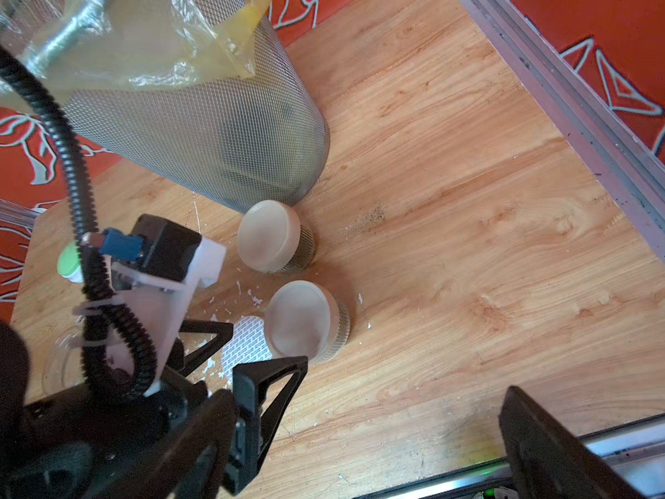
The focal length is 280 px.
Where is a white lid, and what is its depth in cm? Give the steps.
Position in the image: (273, 252)
Edge pixels: (252, 268), (284, 204)
Size in the image = sqrt((284 - 252)^2 + (268 - 204)^2) = 72 px
True size: about 8.2 cm
Distance = focal length * true size / size in the image = 280 * 8.2 / 72 = 31.9 cm
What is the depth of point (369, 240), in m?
0.376
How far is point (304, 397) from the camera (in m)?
0.340
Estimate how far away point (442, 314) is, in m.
0.315
